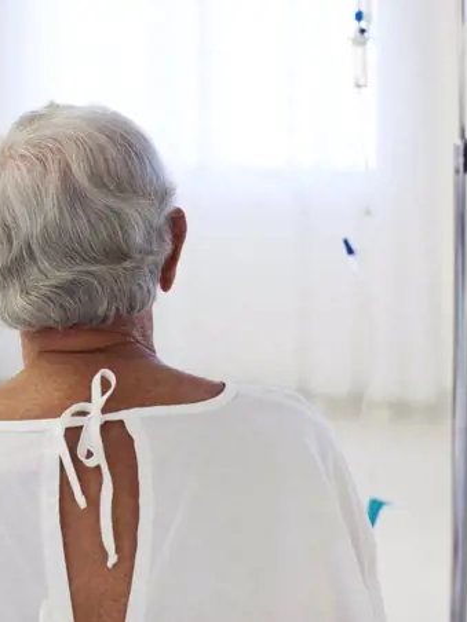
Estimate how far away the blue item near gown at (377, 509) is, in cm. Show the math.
Opposite edges: (388, 501), (371, 526)
Actual size ≈ 5.3 cm
Size in the image = √((388 − 371)² + (526 − 501)²) = 30 px
Focal length ≈ 1120 px
Distance = focal length × actual size ÷ size in the image = 1120 × 5.3 ÷ 30 = 197.9 cm
